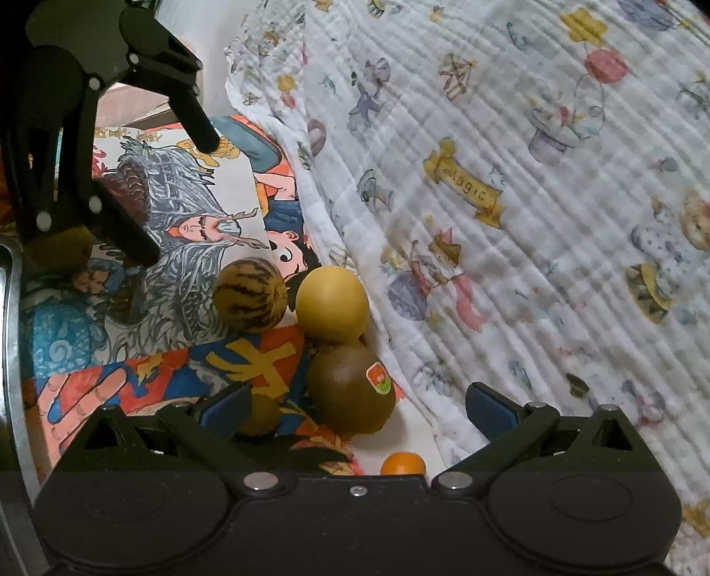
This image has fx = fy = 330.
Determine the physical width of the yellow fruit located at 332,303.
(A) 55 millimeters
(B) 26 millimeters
A
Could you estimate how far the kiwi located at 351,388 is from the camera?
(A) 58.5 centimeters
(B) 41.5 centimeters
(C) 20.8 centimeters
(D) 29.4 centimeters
C
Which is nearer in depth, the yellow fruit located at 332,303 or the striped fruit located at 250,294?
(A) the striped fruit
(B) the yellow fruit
A
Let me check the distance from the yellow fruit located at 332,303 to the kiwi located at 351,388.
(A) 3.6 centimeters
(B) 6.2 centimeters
B
